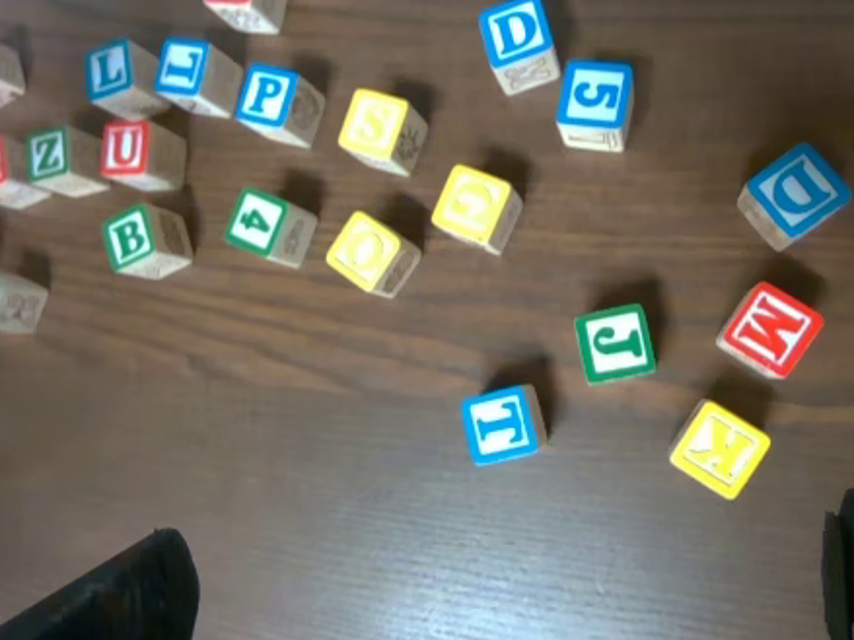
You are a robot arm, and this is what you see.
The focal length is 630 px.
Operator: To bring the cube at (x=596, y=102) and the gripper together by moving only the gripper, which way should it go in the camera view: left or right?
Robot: right
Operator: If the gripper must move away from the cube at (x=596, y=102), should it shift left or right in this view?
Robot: left
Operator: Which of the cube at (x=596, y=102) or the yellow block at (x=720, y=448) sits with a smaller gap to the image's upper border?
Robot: the cube
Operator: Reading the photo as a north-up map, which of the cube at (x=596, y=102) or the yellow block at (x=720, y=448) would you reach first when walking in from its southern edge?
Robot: the yellow block
